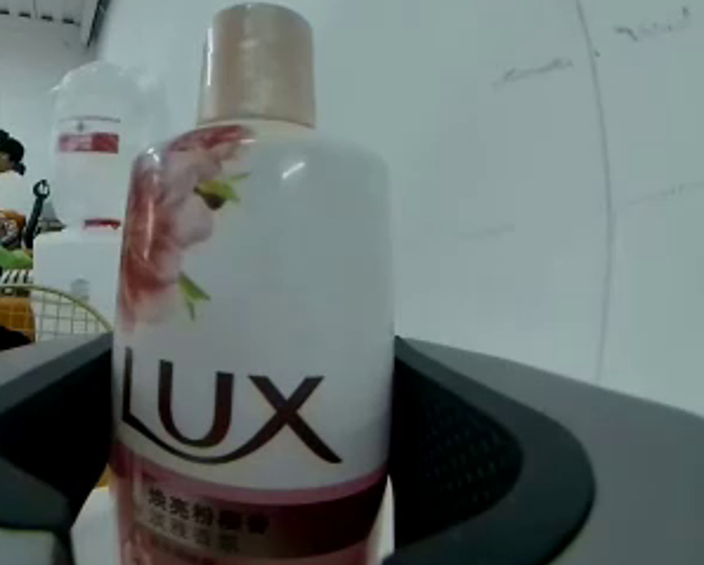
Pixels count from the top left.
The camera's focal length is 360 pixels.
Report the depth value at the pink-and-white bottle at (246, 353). 7.4cm
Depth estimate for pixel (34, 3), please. 165.8cm
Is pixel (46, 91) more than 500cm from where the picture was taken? no
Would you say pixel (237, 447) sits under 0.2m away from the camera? yes
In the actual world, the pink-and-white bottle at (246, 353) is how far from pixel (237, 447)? 2.1cm
